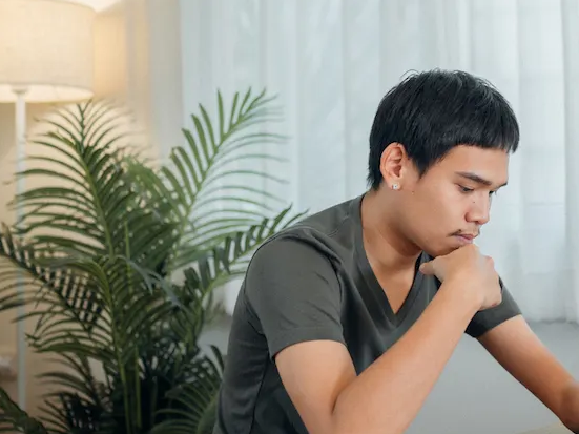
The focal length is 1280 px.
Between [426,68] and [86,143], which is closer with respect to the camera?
[426,68]

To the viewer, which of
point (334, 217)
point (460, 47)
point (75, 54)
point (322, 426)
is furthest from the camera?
point (75, 54)

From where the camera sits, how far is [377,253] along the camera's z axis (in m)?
1.96

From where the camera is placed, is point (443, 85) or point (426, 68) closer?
point (443, 85)

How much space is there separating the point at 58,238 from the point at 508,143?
1595 mm

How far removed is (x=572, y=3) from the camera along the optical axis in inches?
104

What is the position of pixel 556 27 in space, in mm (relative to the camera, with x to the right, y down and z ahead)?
(582, -412, 2743)

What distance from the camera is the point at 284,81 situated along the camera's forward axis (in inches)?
126

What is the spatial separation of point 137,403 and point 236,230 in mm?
476

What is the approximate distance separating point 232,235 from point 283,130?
31 centimetres

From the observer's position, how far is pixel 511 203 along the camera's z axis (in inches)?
110

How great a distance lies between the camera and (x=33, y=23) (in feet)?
11.0

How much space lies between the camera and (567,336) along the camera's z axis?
2.75 meters

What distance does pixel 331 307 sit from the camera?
174cm

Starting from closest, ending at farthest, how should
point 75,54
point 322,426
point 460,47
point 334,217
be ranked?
point 322,426, point 334,217, point 460,47, point 75,54

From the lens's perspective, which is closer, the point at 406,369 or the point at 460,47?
the point at 406,369

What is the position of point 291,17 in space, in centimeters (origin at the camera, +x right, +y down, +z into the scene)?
(0, -50, 320)

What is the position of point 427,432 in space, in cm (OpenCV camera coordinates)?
(32, 50, 302)

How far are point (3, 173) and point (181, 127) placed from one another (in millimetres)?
828

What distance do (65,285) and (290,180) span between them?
606 mm

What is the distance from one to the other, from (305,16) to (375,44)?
21 cm

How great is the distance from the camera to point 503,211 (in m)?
2.80

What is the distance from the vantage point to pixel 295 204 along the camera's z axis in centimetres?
317
